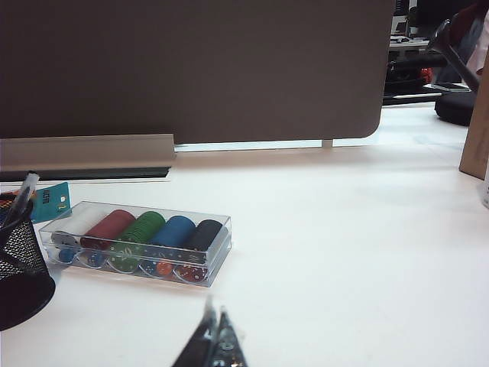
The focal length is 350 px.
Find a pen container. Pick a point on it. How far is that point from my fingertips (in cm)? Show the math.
Where the fingertips would meet: at (216, 317), depth ≈ 9.6 cm
Pen container: at (19, 264), depth ≈ 31.5 cm
Ahead = object depth − fingertip depth = 31.5 − 9.6 = 21.9 cm
Right of the fingertips ≈ -19.8 cm
Down from the fingertips ≈ 3.7 cm
Distance = √(ahead² + right² + down²) = √(21.9² + (-19.8)² + 3.7²) = 29.8 cm
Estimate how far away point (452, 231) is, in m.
0.44
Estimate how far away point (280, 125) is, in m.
0.71
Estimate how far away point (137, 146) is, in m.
0.69
